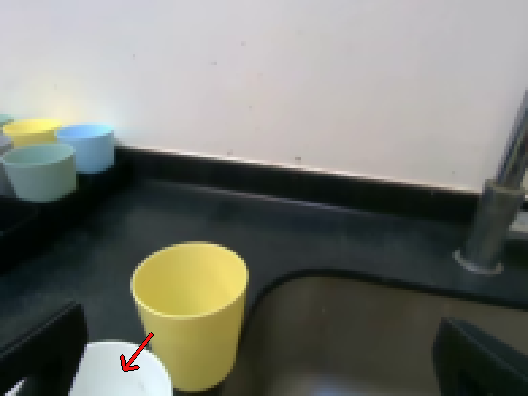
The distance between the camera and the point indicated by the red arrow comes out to 23.3 cm.
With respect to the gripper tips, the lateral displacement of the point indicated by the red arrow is 9.0 cm left.
